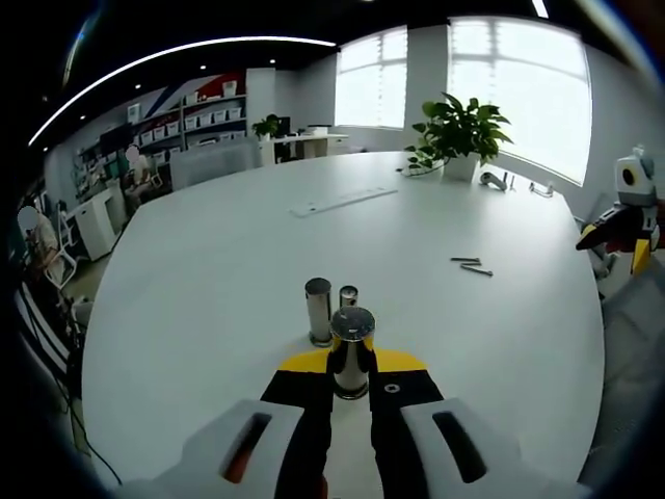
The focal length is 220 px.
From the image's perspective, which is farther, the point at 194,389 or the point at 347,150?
the point at 347,150

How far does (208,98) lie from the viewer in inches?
119.97

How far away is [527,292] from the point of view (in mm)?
236

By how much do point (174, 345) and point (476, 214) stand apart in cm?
61.1

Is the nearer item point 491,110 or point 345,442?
point 345,442

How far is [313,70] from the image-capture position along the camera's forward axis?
3.659 m

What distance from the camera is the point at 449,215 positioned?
0.443m

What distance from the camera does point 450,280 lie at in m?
0.263

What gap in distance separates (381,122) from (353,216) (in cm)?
331.3

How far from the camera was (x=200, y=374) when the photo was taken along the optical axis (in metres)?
0.141

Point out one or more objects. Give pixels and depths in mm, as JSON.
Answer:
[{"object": "potted plant", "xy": [457, 129], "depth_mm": 656}]

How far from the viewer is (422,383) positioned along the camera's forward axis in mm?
72

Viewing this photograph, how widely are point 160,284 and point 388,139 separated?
3.369 m

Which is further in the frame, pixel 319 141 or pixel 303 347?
pixel 319 141

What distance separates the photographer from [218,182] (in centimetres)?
69.2

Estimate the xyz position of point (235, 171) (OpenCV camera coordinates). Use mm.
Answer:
(-500, -367, 833)

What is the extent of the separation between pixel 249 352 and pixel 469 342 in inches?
8.26

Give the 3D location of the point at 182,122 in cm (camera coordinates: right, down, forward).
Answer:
(-342.8, -272.3, 293.4)
